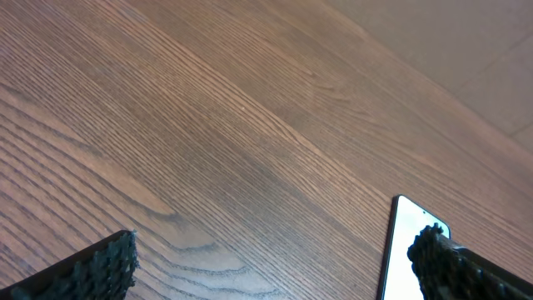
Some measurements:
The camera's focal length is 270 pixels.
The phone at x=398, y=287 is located 4.3 centimeters from the end effector's fingertips.
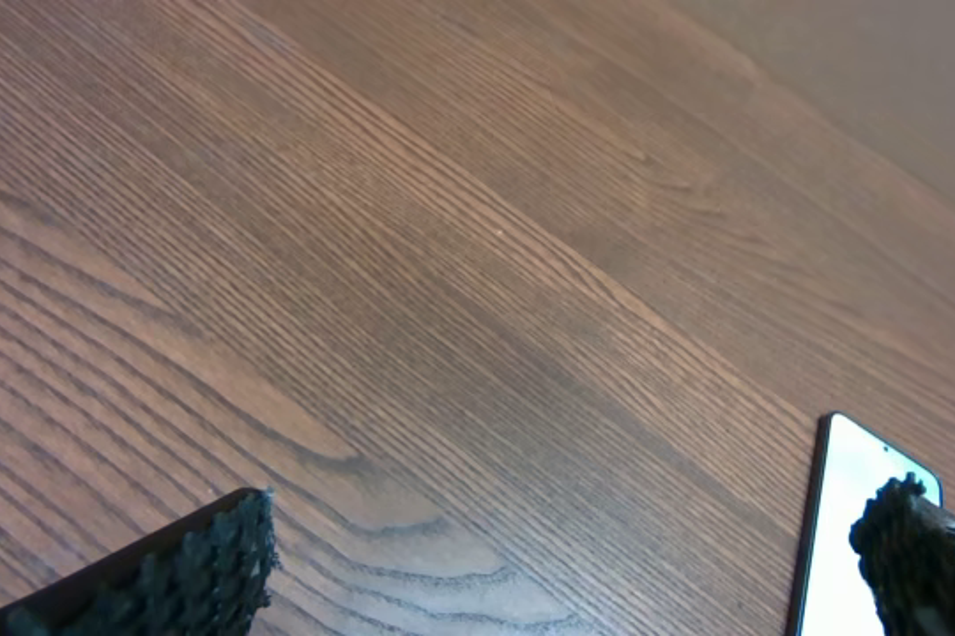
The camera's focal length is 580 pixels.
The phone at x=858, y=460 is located 27.3 centimeters from the end effector's fingertips.
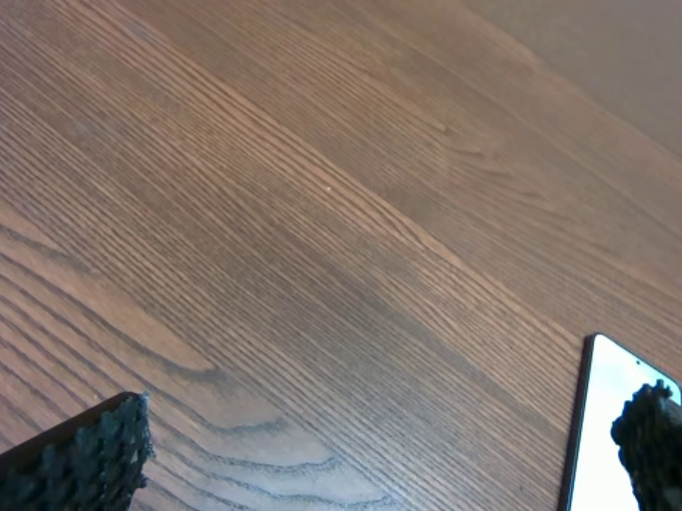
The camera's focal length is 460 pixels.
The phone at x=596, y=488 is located 4.3 centimeters from the end effector's fingertips.
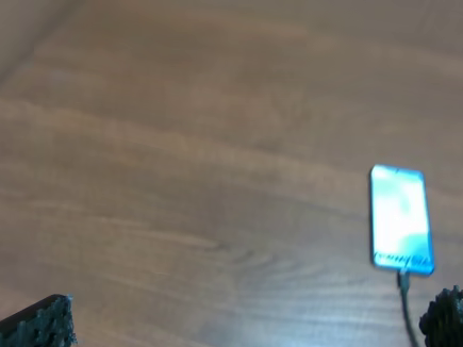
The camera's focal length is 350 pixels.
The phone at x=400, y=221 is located 42.8 centimeters from the end effector's fingertips.
